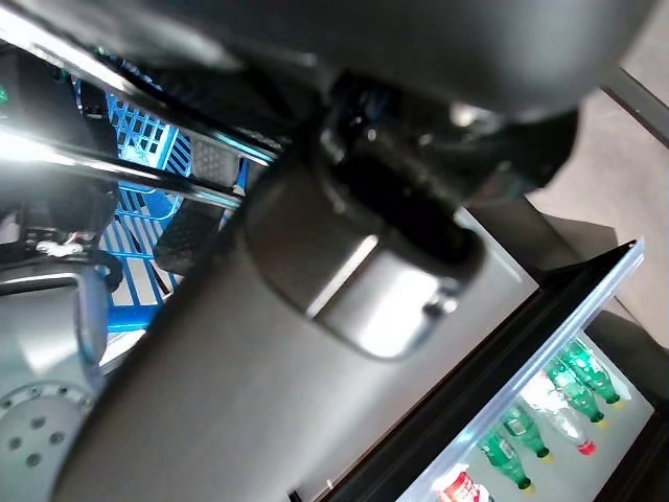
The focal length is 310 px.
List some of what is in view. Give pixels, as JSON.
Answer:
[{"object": "basket", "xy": [135, 145]}]

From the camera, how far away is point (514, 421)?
63.1 centimetres
